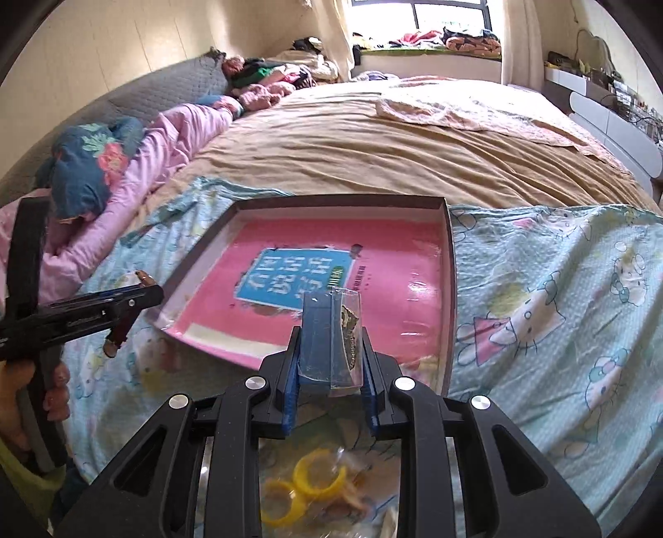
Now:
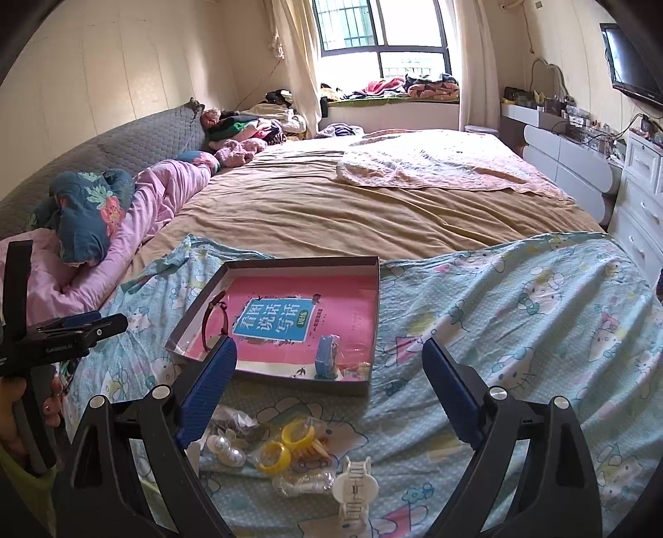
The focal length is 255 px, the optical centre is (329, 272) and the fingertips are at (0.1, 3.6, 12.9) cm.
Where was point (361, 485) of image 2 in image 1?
out of view
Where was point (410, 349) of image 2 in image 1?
[495, 339]
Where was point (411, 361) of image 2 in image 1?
[498, 358]
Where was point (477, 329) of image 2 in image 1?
[575, 316]
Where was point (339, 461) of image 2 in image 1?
[378, 510]
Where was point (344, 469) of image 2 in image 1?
[386, 523]
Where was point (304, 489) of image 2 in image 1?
out of view
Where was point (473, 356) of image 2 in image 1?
[571, 355]
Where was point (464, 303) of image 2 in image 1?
[560, 275]
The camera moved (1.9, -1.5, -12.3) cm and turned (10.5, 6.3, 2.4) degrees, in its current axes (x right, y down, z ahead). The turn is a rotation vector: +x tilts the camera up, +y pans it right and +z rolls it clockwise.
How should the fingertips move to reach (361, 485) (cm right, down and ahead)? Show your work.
Same point in image 1: out of view, so can't triangulate
Depth: about 16.2 cm
Right of the camera: about 2.8 cm
Down from the camera: about 18.5 cm
Offset = (right, down, depth) - fingertips = (2.8, 18.5, 16.2) - (0.1, 3.6, 12.9) = (2.7, 14.9, 3.3) cm
Would the fingertips close on that exact spot? no
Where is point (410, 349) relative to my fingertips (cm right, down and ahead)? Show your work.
Same point in image 1: (495, 339)
Lens distortion: too large to triangulate
Depth: about 29.4 cm
Right of the camera: about 10.0 cm
Down from the camera: about 9.6 cm
Offset = (right, down, depth) - fingertips = (10.0, 9.6, 29.4) - (0.1, 3.6, 12.9) = (9.9, 6.0, 16.5) cm
Would the fingertips close on that exact spot? no
